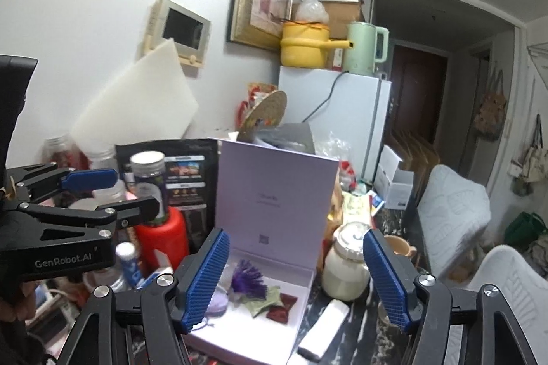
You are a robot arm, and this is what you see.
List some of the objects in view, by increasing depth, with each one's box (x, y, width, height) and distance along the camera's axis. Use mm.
- glass jar: [130, 151, 39, 75]; 314 mm
- red plastic container: [134, 206, 55, 64]; 359 mm
- small dark red packet: [266, 294, 31, 30]; 378 mm
- glass jar: [322, 222, 48, 80]; 394 mm
- purple tassel: [231, 259, 36, 41]; 412 mm
- black food pouch: [116, 139, 102, 114]; 446 mm
- white covered chair: [418, 165, 73, 113]; 627 mm
- yellow pot: [281, 21, 72, 47]; 925 mm
- green electric kettle: [342, 22, 47, 54]; 932 mm

